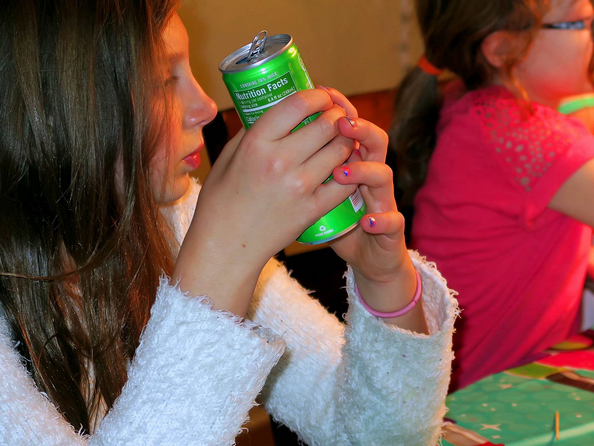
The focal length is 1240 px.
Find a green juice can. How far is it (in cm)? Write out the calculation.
Location: (268, 88)
Endpoints: (249, 44), (341, 233)
Span in pixels = √((341 − 249)² + (233 − 44)²) = 210 px
Physical span ≈ 13.2 cm
Distance = focal length × physical span / span in pixels = 1240 × 13.2 / 210 = 77.9 cm
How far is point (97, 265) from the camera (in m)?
0.83
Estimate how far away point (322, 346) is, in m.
0.98
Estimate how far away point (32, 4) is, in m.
0.79
